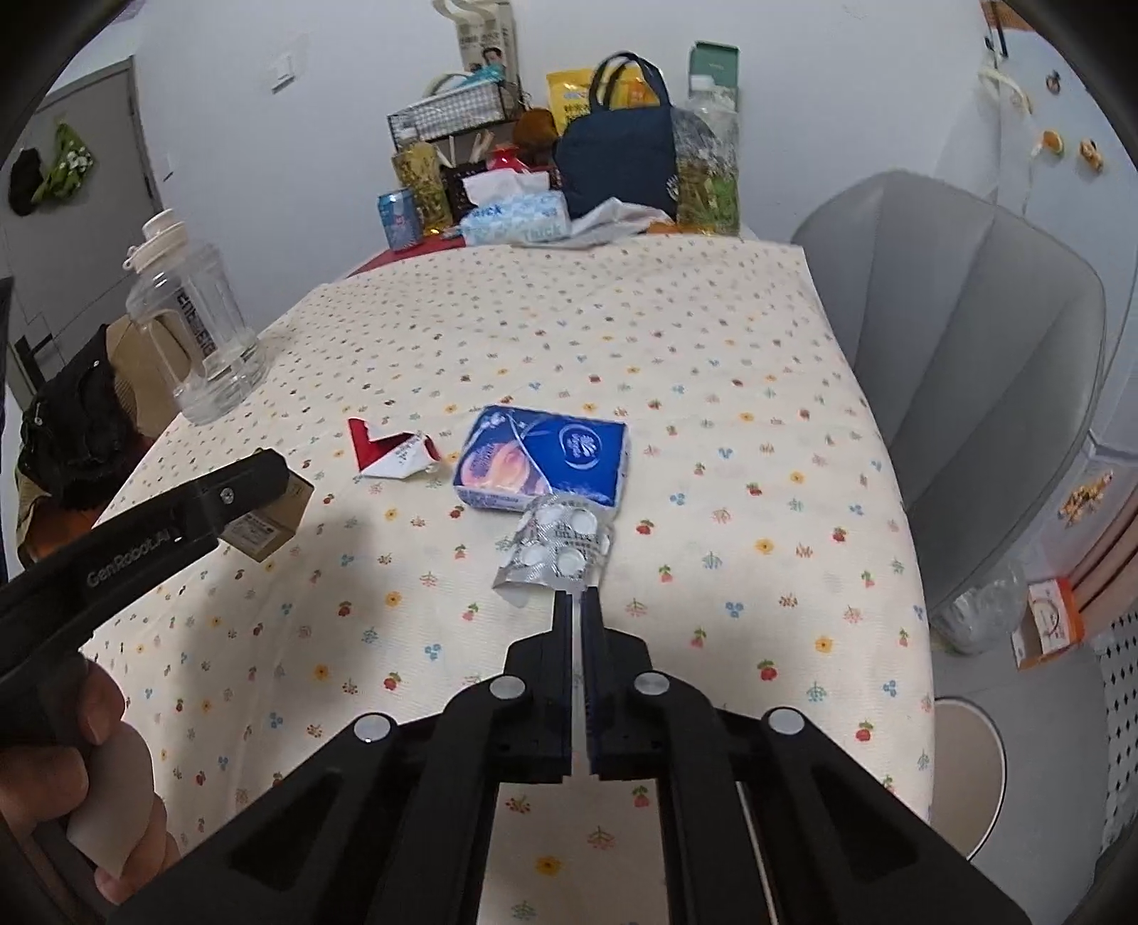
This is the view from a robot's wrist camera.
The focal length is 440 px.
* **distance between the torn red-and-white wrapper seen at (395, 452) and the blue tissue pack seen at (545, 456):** 0.093 m
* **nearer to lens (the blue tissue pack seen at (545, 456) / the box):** The box
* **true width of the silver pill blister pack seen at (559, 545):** 0.039 m
